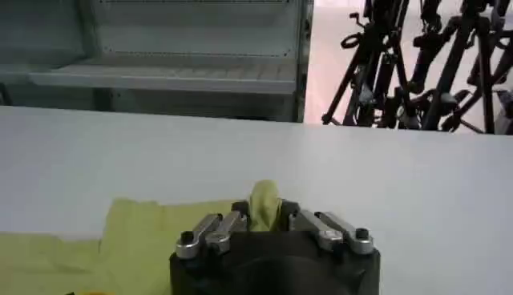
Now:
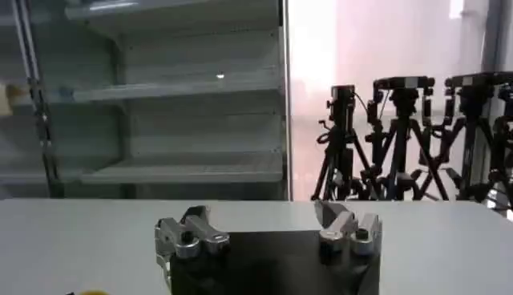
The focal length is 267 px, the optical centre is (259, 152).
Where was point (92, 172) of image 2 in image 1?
[49, 71]
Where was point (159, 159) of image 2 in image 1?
[138, 59]
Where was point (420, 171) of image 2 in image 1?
[466, 93]
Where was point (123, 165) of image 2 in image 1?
[91, 64]
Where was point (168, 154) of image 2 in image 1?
[149, 52]
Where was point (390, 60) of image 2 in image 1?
out of view
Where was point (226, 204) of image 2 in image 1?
[222, 126]
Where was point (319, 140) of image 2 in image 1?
[344, 44]
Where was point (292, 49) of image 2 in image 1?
out of view
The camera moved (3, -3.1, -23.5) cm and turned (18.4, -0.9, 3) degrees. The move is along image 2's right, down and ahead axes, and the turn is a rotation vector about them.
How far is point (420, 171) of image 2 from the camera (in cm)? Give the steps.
Match in image 1: (466, 93)
Lens distortion: small
With the camera's turn undone = (466, 93) rotated by (-18.4, 0.9, -3) degrees = (466, 169)
Shift in x = 466 - 420 = 46 px
Pixels from centre = 466 - 259 = 207 px
Depth = (focal length · move right - pixels from centre · move ahead) / shift = (267 · 3 - 207 · (-23.5)) / 46 = (801 - (-4864.5)) / 46 = 5665.5 / 46 = 123.2 cm
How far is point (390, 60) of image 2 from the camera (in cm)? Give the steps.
Match in image 1: out of view, so can't triangulate
Estimated depth ≈ 144.8 cm
